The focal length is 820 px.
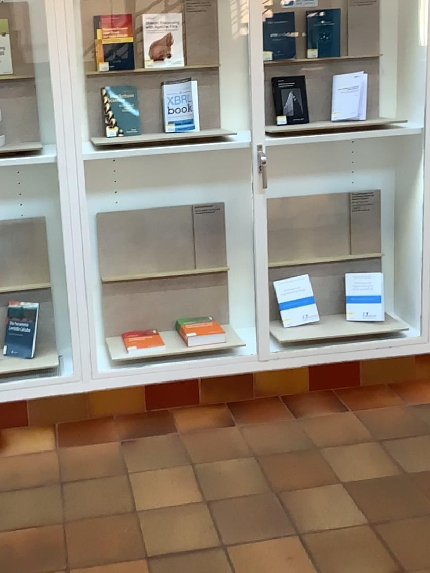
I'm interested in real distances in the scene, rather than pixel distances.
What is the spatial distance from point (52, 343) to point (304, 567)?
62.4 inches

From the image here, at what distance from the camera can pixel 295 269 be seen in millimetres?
3980

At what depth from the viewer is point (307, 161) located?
12.7 feet

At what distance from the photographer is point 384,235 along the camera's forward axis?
159 inches

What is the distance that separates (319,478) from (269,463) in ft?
0.68

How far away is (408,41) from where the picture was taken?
12.1 ft

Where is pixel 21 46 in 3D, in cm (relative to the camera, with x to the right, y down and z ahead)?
(-82, -102, 336)

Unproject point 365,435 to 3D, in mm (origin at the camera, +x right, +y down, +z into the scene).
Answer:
(591, 583, 3372)

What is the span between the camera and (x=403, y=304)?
13.3 ft

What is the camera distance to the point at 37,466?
3208mm

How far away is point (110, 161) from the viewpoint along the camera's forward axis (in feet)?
12.0

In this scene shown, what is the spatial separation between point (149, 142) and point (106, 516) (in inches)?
59.6

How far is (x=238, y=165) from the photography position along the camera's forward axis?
3.84m

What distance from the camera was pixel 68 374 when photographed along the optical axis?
3.59 metres

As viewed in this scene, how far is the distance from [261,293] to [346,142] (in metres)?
0.80

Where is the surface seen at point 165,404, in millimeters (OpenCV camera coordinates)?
(-221, 513, 3650)
